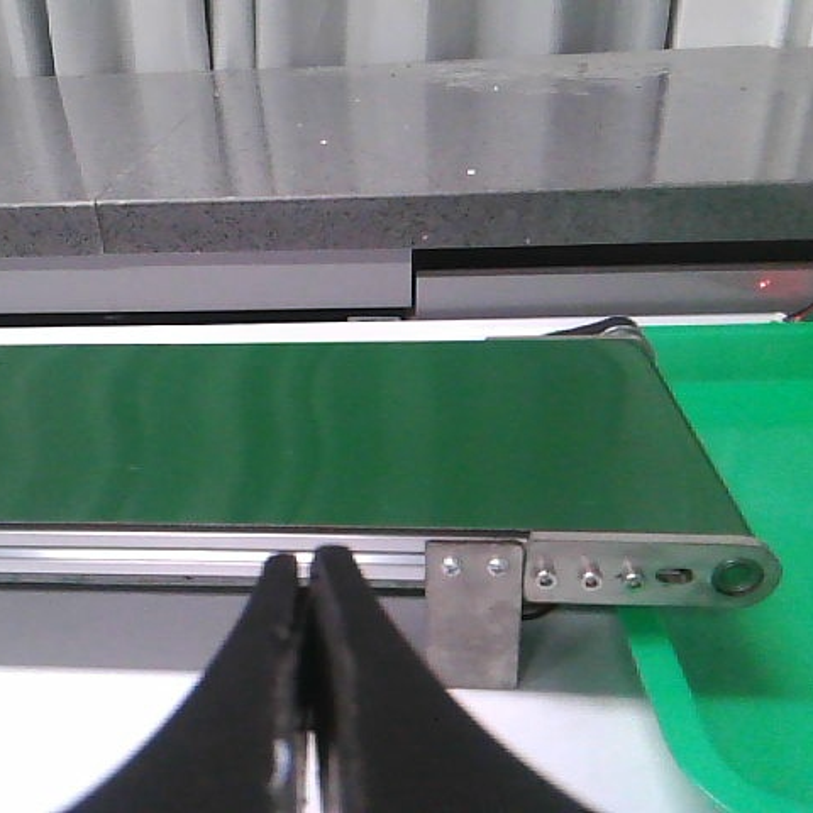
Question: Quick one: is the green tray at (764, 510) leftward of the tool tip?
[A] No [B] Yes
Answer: [A]

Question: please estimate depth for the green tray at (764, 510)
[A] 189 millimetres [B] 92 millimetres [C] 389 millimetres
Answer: [C]

